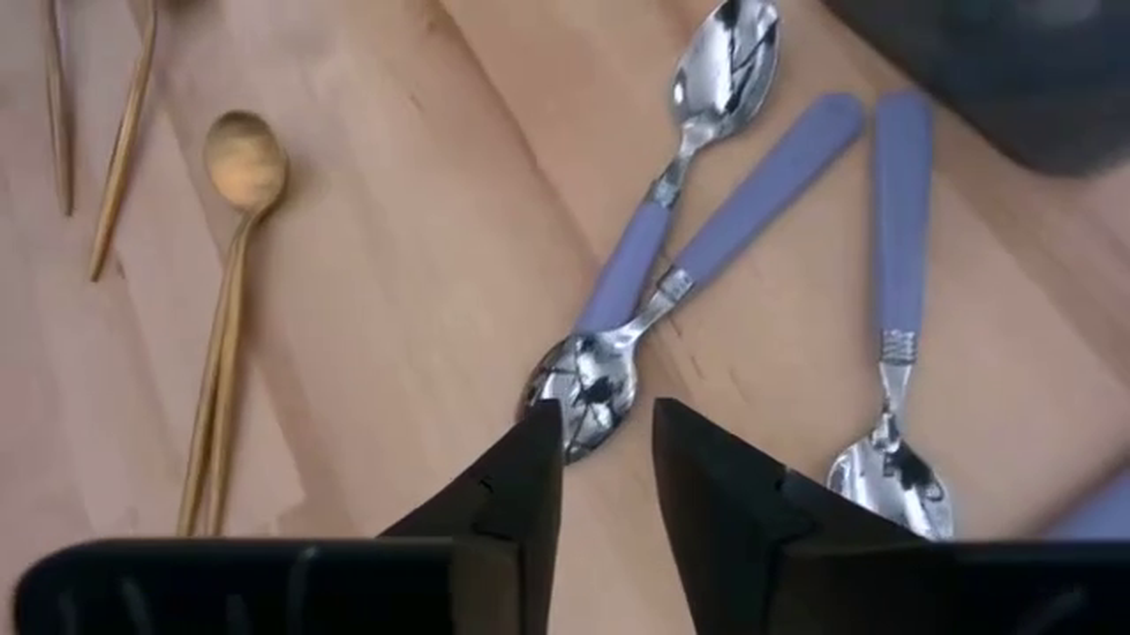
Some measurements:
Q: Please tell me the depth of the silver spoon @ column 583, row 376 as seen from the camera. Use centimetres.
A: 19.3 centimetres
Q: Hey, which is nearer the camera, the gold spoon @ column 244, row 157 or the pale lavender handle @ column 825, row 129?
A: the pale lavender handle
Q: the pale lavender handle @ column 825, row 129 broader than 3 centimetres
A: no
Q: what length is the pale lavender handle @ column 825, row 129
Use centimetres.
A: 8.5 centimetres
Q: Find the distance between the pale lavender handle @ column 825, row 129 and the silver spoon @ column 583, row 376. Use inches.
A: 4.7 inches
